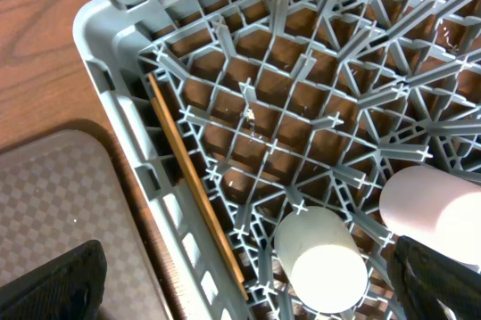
Is the fingertip distance to the white cup located at (323, 266) shorter than 0.07 meters? (Y/N)
Answer: N
Current distance from fingertips to the grey rack located at (428, 125) (m)?
Answer: The grey rack located at (428, 125) sits 0.283 meters from the gripper's fingertips.
